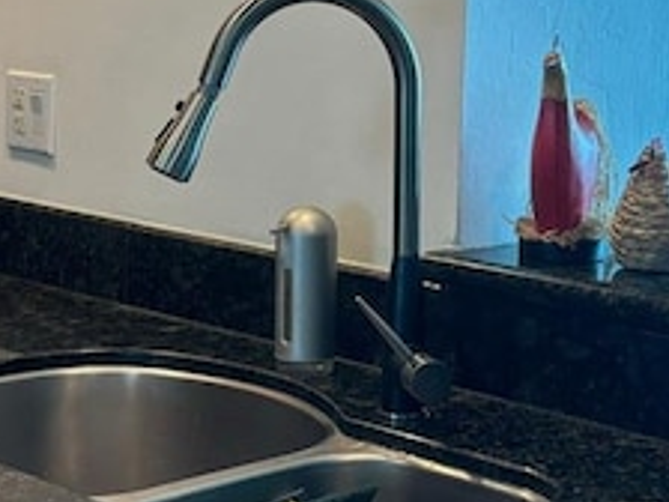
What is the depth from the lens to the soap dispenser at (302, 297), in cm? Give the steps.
Edges: (306, 207), (306, 367)
True size across the view ~ 18.0 cm
Size in the image = 367 - 207 = 160 px
Focal length ~ 1530 px
Depth = focal length * true size / size in the image = 1530 * 18.0 / 160 = 172.1 cm
